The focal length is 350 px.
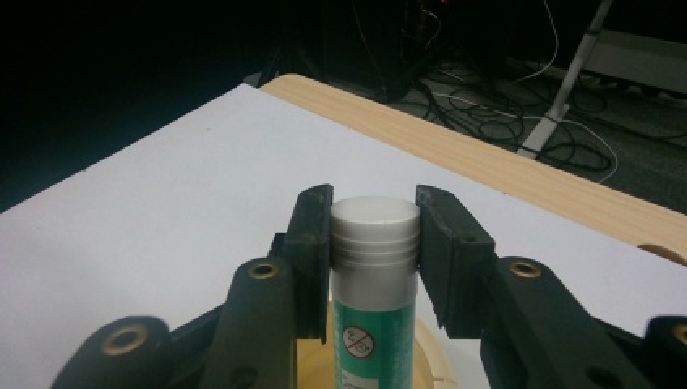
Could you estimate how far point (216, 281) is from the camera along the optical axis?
298 mm

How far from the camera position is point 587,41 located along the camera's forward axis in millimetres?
1250

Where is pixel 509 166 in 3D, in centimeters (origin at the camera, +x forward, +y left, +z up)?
(41.7, -19.8, 3.3)

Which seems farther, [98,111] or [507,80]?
[507,80]

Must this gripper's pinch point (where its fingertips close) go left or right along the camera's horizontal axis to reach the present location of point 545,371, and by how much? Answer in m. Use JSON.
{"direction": "right", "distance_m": 0.019}

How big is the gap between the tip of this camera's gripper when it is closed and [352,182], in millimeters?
266

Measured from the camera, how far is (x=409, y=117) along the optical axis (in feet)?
1.62

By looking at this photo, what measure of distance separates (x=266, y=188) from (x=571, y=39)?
5.660 ft

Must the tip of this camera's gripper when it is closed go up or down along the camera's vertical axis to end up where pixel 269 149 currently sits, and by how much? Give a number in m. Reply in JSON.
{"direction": "up", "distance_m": 0.059}

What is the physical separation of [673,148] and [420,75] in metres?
1.08

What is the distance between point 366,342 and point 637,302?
0.30m

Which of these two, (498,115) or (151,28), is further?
(498,115)

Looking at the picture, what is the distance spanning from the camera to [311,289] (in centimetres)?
7.3

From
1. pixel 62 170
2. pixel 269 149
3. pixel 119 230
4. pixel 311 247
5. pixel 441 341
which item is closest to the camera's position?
pixel 311 247

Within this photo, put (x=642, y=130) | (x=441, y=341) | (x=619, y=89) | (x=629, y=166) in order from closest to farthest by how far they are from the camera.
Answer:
(x=441, y=341) < (x=629, y=166) < (x=642, y=130) < (x=619, y=89)

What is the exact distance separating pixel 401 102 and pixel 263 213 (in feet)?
4.63

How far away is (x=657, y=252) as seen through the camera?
328 mm

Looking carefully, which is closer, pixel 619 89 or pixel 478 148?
pixel 478 148

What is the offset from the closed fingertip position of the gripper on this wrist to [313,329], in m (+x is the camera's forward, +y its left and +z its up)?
(-0.037, 0.015, -0.022)

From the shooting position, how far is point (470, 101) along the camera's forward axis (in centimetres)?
163.6

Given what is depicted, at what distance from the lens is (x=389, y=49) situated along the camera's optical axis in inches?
56.68

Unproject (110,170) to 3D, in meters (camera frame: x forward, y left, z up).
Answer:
(0.403, 0.267, 0.026)

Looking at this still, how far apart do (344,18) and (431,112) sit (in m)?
0.55

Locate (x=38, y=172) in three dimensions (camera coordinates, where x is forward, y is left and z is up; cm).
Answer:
(57.0, 49.7, 3.5)

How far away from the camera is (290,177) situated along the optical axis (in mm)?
387

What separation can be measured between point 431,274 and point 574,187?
0.39 metres

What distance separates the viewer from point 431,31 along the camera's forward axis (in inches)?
70.82
